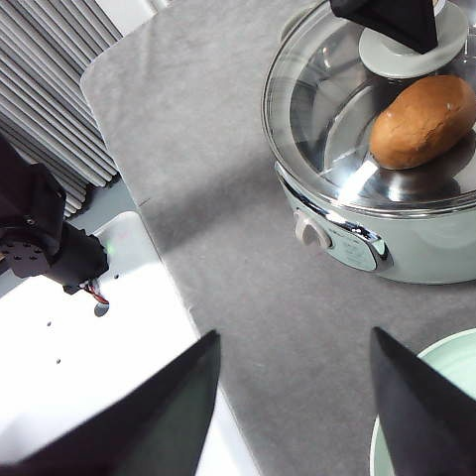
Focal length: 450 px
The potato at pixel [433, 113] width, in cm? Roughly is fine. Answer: 6 cm or so.
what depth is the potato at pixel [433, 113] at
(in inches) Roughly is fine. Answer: Roughly 14 in.
